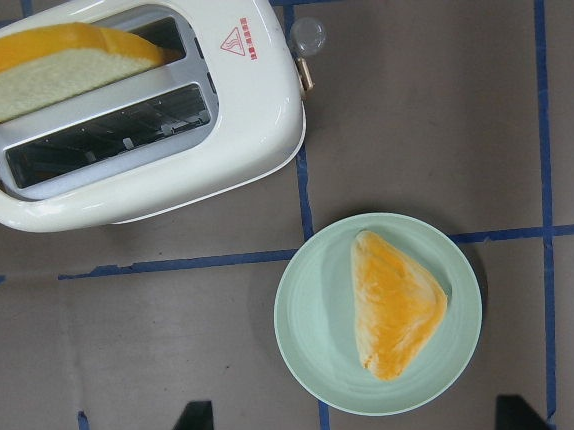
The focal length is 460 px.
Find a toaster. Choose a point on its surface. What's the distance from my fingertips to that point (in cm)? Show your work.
Where the fingertips would meet: at (352, 410), depth ≈ 16.0 cm
Toaster: at (213, 109), depth ≈ 28.8 cm
Ahead = object depth - fingertip depth = 28.8 - 16.0 = 12.8 cm
Right of the fingertips ≈ -7.8 cm
Down from the fingertips ≈ -13.9 cm
Distance = √(ahead² + right² + down²) = √(12.8² + (-7.8)² + (-13.9)²) = 20.4 cm
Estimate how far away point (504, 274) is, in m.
0.464
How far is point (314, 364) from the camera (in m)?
0.458
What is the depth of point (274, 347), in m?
0.467
